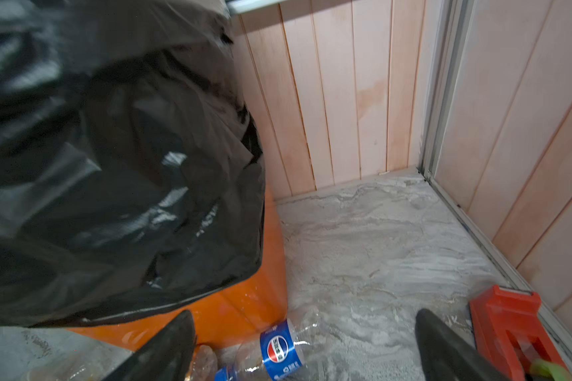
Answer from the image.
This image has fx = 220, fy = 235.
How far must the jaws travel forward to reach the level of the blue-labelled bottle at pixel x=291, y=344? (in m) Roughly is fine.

0.11

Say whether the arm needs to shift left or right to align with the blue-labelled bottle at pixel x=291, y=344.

left

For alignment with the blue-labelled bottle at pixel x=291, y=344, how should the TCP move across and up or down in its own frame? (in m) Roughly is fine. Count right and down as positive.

[-0.01, 0.20]

